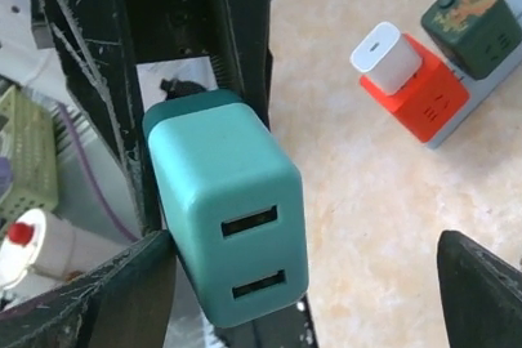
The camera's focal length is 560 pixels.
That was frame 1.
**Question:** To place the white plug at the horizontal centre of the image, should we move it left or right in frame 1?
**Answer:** Left

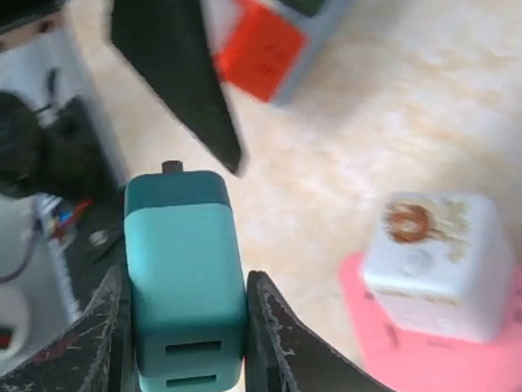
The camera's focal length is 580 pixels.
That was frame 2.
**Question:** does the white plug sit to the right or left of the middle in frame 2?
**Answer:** Right

